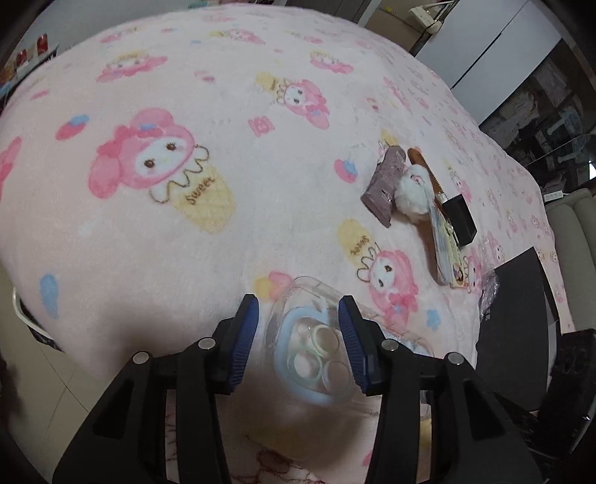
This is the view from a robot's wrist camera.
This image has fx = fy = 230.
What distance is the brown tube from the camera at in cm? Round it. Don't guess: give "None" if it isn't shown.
23
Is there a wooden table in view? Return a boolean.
False
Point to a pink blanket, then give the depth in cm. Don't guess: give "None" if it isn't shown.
(223, 185), 13 cm
